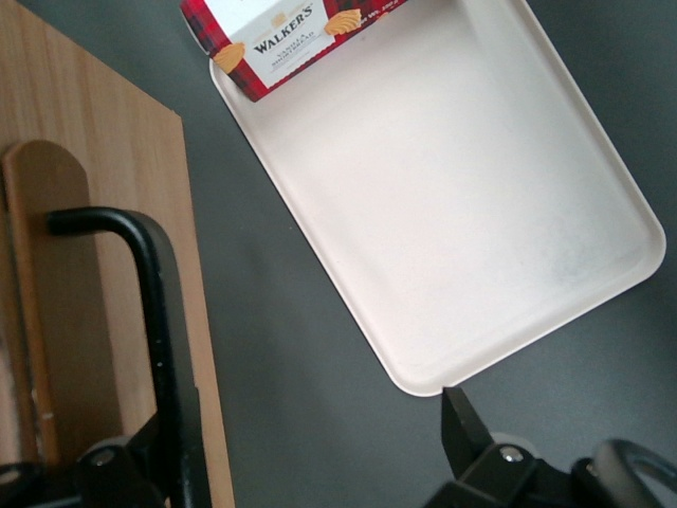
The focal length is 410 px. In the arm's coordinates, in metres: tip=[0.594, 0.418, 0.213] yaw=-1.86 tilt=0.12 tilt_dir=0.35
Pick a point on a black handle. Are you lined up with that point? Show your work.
Black handle: pixel (159, 296)
Going straight down, the gripper lands at: (352, 303)
Gap right in the image ~ -0.040 m
Gap up in the image ~ 0.043 m
Image right, in the arm's axes = (cos(yaw), sin(yaw)) = (cos(-1.86), sin(-1.86)) = (-0.285, -0.958)
Image up, in the arm's axes = (-sin(yaw), cos(yaw)) = (0.958, -0.285)
Move = gap right * image right + gap up * image up = -0.040 * (-0.285, -0.958) + 0.043 * (0.958, -0.285) = (0.053, 0.026) m
Target = tip + move = (0.594, 0.418) + (0.053, 0.026) = (0.647, 0.444) m
Length of the move = sqrt(0.053**2 + 0.026**2) = 0.059 m
Lined up (within 0.02 m)? 0.059 >= 0.02, so no
